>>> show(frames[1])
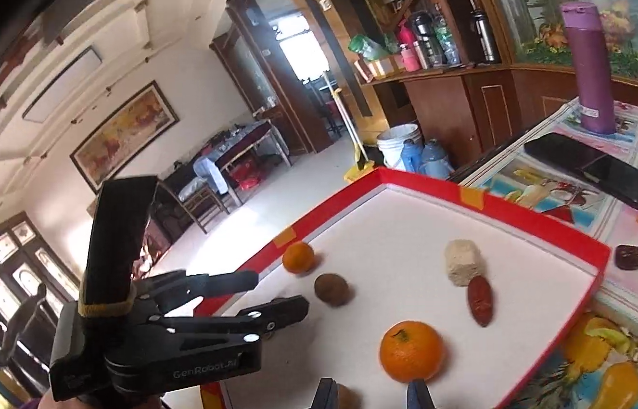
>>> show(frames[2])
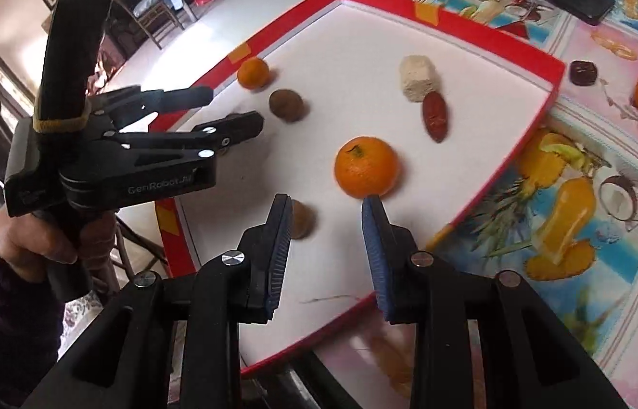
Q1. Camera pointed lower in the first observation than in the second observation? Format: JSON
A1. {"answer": "no"}

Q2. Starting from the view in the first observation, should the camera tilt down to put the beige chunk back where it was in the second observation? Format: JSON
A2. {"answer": "yes"}

